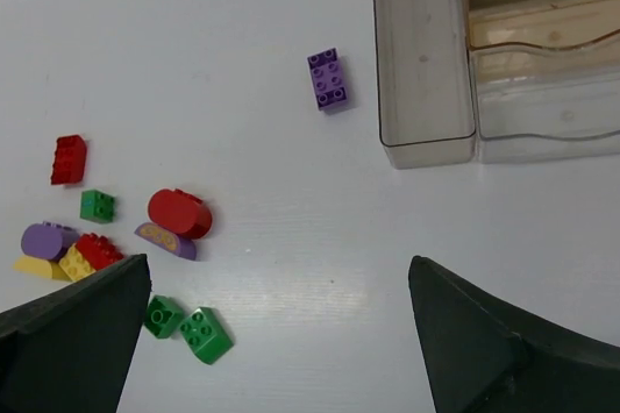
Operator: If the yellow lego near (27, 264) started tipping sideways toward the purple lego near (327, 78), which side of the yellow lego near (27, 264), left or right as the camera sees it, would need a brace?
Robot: right
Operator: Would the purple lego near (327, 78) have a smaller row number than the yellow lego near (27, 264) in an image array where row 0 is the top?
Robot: yes
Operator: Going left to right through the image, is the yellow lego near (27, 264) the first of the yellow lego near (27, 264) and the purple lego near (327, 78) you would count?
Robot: yes
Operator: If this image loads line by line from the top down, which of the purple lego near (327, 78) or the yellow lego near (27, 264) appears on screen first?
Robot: the purple lego
